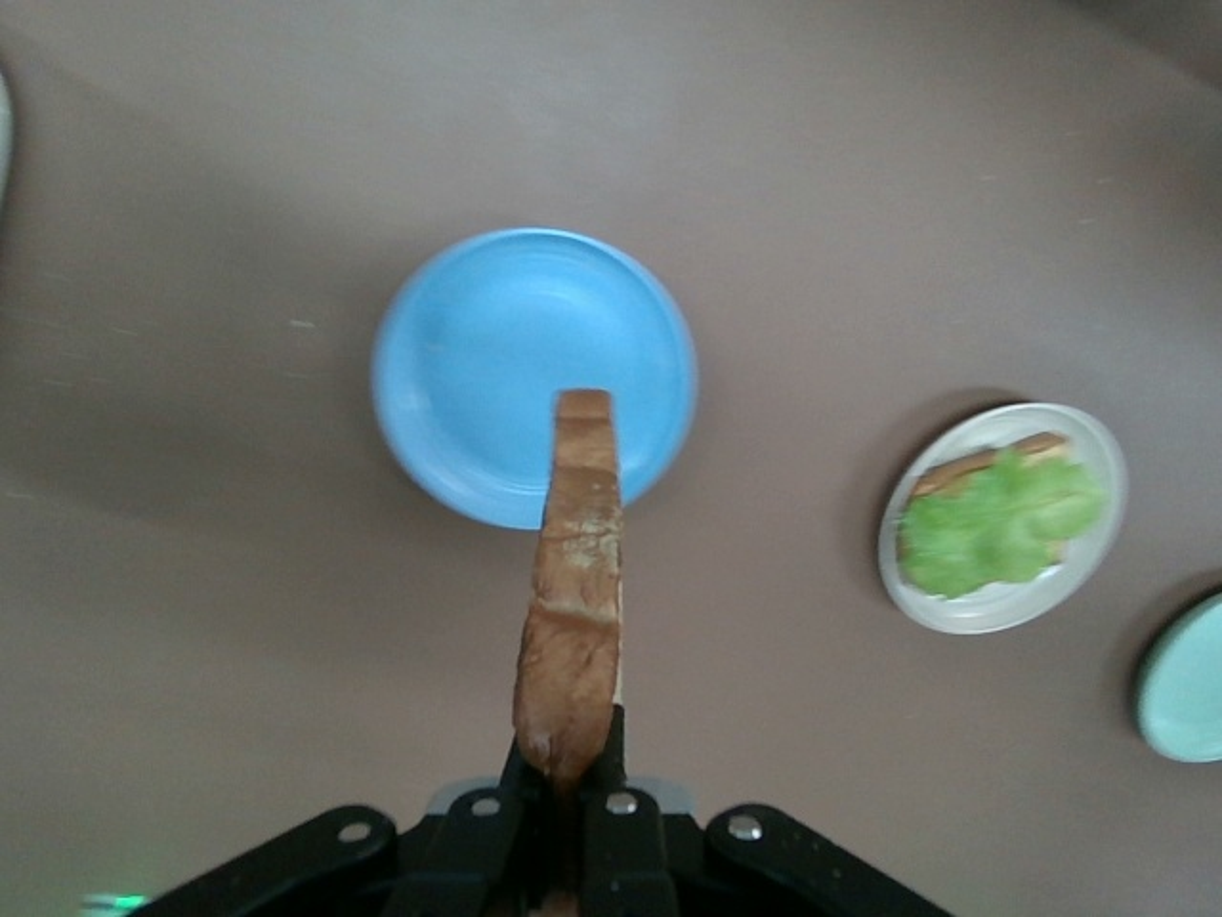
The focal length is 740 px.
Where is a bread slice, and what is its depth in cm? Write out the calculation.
Position in the image: (569, 635)
Opposite edges: (533, 587), (618, 597)
Size in pixels = √((618 - 533)² + (597 - 587)²) = 86 px
True size ≈ 1.8 cm
Depth = focal length × true size / size in pixels = 740 × 1.8 / 86 = 15.5 cm
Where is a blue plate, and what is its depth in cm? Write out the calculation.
Position in the image: (520, 316)
Opposite edges: (378, 418), (687, 331)
Size in pixels = √((687 - 378)² + (418 - 331)²) = 321 px
True size ≈ 20.6 cm
Depth = focal length × true size / size in pixels = 740 × 20.6 / 321 = 47.5 cm
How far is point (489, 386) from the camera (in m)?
0.493
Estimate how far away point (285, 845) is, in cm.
10.6
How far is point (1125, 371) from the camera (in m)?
0.574
